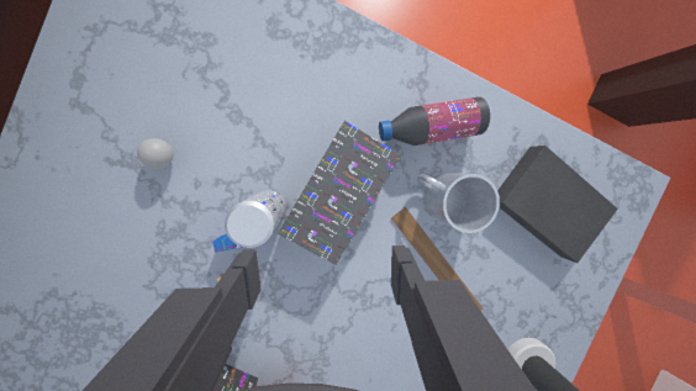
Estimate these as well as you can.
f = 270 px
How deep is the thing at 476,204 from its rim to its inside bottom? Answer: about 2.9 in
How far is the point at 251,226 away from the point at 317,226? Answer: about 4.0 in
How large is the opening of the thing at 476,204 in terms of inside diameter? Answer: about 3.0 in
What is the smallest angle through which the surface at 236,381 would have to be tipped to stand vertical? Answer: about 0 degrees
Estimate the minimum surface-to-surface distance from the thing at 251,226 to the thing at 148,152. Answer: about 4.9 in
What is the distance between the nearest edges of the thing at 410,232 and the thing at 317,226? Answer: about 2.2 in
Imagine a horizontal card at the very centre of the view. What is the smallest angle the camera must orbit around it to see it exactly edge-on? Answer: about 81 degrees
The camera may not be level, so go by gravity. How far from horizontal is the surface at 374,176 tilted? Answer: about 0 degrees
